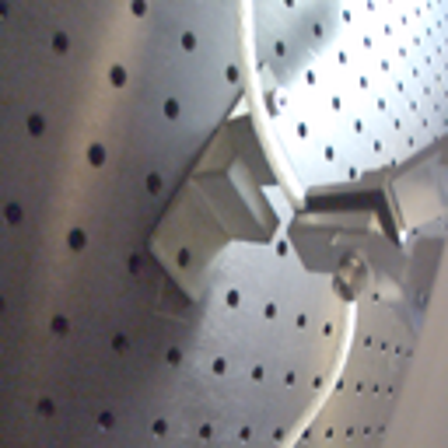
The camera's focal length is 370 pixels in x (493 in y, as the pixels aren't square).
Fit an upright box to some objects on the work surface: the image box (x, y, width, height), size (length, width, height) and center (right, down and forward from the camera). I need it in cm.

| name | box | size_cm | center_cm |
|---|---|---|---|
| gray metal bracket | [150, 116, 126, 185] | [5.3, 2.9, 2.9] | [0.0, -0.3, 14.6] |

